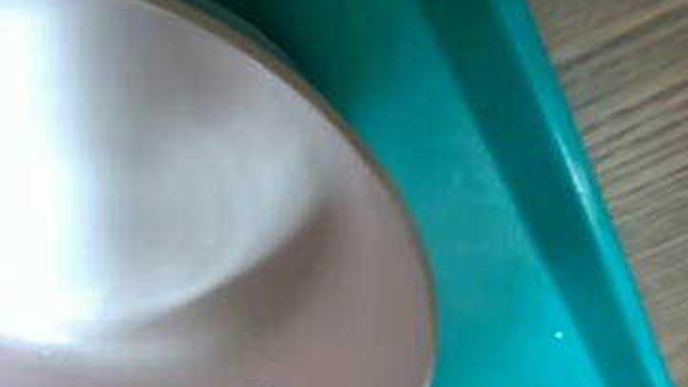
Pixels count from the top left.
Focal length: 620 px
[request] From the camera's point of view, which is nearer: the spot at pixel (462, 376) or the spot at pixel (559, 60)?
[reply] spot at pixel (559, 60)
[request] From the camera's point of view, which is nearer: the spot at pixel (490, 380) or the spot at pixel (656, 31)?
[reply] spot at pixel (656, 31)
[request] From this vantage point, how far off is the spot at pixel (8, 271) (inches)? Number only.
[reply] 5.7
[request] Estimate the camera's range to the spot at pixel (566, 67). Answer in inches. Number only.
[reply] 4.9
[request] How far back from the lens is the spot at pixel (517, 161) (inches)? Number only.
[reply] 5.1
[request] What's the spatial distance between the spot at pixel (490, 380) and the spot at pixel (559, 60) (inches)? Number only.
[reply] 3.6
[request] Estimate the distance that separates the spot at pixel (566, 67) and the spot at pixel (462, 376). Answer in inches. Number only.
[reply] 3.5
